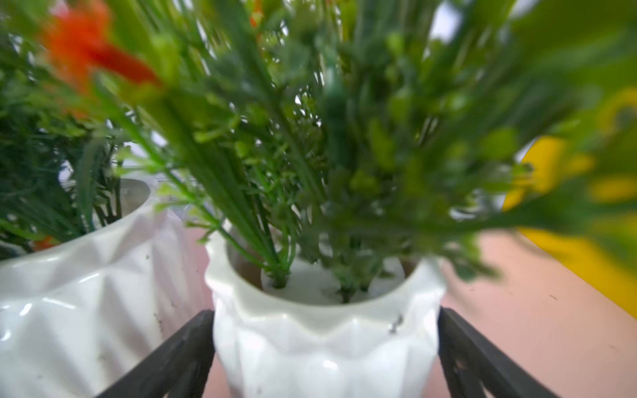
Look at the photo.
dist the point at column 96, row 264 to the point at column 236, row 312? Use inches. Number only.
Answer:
2.7
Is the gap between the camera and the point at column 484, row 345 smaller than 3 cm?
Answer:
no
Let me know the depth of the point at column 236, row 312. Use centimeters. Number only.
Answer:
6.1
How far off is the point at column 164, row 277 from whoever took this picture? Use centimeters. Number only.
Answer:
11.1
